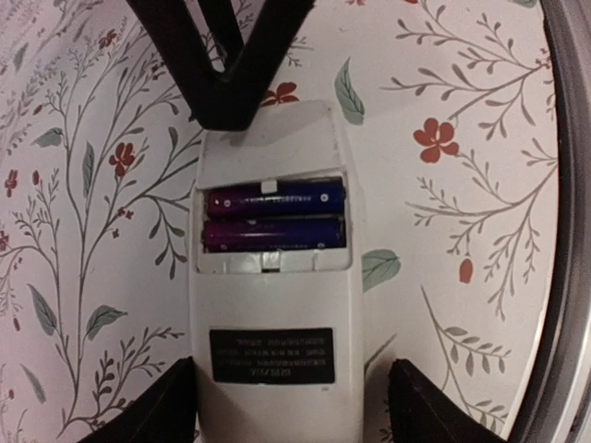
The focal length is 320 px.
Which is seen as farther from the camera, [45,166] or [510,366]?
[45,166]

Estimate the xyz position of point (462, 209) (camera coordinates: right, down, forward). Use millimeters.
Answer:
(61, -3, 102)

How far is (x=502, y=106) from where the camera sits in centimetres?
10.6

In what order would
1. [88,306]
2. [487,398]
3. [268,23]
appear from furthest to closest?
[88,306] > [487,398] > [268,23]

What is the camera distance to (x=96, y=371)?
0.361ft

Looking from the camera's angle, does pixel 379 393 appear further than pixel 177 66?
Yes

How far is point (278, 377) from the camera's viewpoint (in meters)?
0.083

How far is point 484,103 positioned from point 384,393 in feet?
0.388

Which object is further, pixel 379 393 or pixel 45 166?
pixel 45 166

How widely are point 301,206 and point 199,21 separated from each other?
11.7 centimetres

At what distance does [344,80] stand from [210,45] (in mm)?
67

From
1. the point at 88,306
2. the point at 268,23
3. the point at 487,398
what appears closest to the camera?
the point at 268,23

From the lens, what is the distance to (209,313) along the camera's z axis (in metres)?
0.089

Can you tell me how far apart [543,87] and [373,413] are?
6.12 inches

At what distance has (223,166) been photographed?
0.100m

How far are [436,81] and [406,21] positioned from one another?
0.035 metres

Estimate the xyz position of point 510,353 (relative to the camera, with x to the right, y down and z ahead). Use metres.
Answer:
(0.080, 0.050, 0.090)

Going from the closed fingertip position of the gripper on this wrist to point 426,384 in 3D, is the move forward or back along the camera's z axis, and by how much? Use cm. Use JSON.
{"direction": "back", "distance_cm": 2.0}

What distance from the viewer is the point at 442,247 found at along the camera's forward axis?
3.97 inches

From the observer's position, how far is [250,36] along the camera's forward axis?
6.9 centimetres

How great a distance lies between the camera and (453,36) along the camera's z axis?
115 millimetres

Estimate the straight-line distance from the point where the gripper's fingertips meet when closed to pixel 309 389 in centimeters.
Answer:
1.3

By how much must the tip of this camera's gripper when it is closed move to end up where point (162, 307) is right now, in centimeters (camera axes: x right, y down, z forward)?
(-5.0, -1.7, 1.7)

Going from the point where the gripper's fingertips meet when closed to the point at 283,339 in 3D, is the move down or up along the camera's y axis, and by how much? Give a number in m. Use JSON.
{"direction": "up", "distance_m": 0.017}

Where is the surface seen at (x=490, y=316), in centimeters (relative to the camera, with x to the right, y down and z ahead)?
(7.1, 3.5, 9.4)

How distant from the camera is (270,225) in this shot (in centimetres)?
9.3

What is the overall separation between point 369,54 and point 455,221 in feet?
0.248
